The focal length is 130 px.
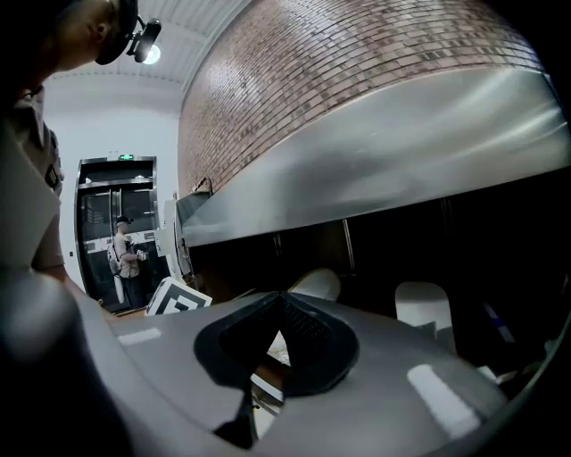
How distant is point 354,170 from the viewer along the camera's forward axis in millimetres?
79

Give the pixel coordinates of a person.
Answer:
(124, 260)

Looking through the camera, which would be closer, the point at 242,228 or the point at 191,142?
the point at 242,228

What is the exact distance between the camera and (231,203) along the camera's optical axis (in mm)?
174

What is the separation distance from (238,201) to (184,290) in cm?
13.3

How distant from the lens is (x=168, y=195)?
2.56m

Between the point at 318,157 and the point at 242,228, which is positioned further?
the point at 242,228

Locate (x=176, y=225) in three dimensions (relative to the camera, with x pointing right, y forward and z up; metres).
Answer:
(-0.717, 0.772, 0.011)

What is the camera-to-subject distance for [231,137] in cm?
102.5

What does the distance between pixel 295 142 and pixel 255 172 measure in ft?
0.18

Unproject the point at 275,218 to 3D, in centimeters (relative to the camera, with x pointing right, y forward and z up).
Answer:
(-0.7, 12.8, 0.8)

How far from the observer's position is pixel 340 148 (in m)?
0.08

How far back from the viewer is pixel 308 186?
0.335 ft

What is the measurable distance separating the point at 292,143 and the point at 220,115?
1.66 metres

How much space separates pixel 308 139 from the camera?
95 mm

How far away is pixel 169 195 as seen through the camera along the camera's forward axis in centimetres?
258.6

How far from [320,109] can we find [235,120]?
2.677ft

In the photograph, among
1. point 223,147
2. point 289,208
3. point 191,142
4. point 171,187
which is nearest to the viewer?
point 289,208
